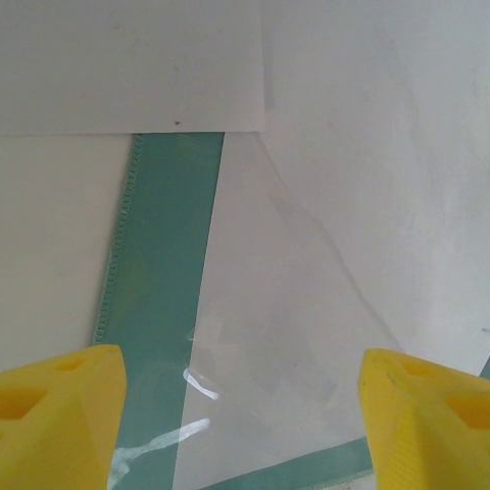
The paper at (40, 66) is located 99 millimetres from the end effector's fingertips.
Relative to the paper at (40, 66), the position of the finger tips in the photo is lower.
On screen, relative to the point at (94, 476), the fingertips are higher.
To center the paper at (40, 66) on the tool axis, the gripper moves 58 millimetres to the left and 61 millimetres up.
